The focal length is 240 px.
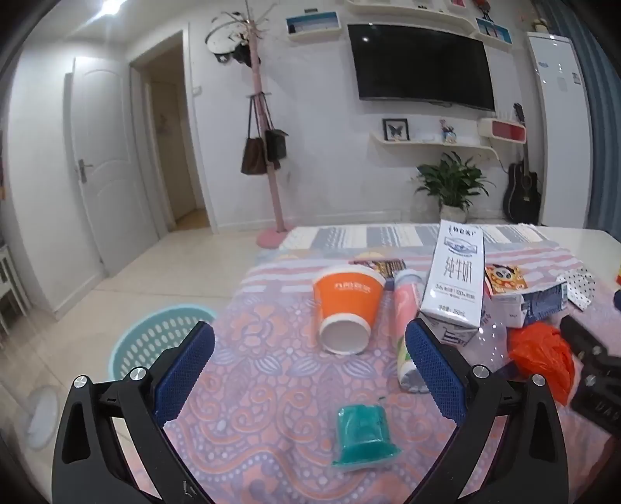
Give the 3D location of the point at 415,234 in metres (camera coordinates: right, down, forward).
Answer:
(0.246, -0.052, 0.525)

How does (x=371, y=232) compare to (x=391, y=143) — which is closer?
(x=371, y=232)

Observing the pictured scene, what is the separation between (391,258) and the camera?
16.96 inches

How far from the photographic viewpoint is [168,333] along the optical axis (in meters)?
0.473

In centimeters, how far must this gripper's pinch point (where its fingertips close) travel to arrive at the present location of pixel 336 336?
12.1

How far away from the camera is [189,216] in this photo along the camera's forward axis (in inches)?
113.98

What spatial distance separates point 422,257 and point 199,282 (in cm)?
119.8

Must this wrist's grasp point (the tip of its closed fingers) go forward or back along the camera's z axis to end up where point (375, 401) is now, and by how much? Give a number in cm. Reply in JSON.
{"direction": "forward", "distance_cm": 5.7}

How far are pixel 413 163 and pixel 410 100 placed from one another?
1.551ft

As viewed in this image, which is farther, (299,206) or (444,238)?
(299,206)

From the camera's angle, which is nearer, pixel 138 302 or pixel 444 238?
pixel 444 238

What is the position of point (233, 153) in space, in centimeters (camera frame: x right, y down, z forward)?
(-60.9, -80.7, 167.9)

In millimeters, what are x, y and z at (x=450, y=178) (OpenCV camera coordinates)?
(883, -491, 1271)

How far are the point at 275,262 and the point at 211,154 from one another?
166.9cm

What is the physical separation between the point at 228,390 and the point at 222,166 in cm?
186.2

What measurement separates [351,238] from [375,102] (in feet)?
4.535

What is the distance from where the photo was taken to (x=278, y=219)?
163.5 centimetres

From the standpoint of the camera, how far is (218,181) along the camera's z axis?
1.804 meters

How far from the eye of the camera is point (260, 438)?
0.535 feet

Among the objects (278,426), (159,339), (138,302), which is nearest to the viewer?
(278,426)

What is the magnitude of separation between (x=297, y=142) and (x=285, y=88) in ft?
1.437

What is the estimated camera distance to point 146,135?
1.863 meters

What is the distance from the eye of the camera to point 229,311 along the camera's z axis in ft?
1.109

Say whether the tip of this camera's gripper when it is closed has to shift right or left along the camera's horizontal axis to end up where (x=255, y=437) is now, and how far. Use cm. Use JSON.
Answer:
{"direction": "left", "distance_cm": 5.0}

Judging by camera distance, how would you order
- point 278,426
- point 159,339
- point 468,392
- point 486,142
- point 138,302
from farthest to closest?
point 486,142 → point 138,302 → point 159,339 → point 278,426 → point 468,392

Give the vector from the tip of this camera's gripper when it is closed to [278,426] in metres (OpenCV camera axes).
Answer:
(-0.030, 0.119, 0.045)

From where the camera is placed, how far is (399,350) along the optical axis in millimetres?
205
